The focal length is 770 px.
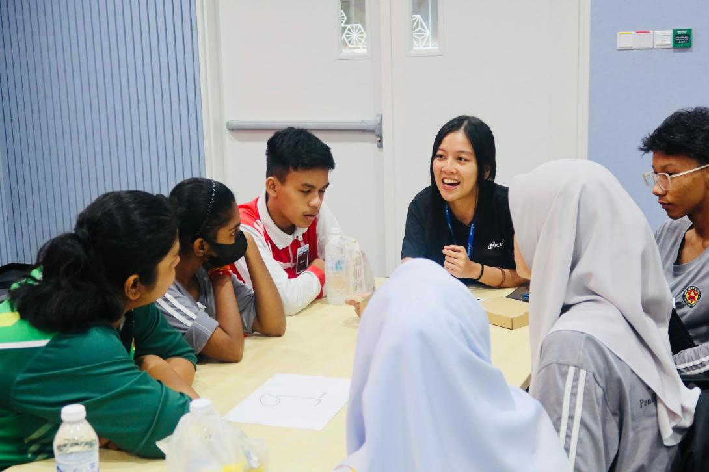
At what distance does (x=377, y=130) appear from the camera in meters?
4.11

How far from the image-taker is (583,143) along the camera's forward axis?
378cm

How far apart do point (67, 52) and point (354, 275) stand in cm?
314

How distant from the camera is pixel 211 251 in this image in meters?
2.07

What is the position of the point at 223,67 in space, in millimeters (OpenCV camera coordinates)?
(-753, -965, 4395)

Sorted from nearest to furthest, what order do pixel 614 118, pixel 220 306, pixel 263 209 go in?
1. pixel 220 306
2. pixel 263 209
3. pixel 614 118

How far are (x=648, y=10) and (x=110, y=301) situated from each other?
3.04 metres

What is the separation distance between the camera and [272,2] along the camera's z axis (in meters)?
4.20

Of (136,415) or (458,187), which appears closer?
(136,415)

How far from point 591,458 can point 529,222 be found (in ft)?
1.63

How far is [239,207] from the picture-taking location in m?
2.55

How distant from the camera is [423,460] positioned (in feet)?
3.01

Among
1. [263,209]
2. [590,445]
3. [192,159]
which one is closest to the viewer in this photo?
[590,445]

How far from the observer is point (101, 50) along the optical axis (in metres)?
4.61

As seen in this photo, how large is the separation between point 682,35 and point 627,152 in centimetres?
59

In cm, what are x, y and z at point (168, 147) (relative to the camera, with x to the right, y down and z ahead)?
(-111, -53, 458)

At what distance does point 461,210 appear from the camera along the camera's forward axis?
2.76m

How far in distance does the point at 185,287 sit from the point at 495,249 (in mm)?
1119

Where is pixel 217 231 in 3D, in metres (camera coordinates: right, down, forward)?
(-0.37, -0.01, 2.04)

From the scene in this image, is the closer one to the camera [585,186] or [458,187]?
[585,186]

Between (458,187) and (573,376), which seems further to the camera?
(458,187)

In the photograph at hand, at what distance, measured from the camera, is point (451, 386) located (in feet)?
2.99

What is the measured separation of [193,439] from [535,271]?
29.1 inches
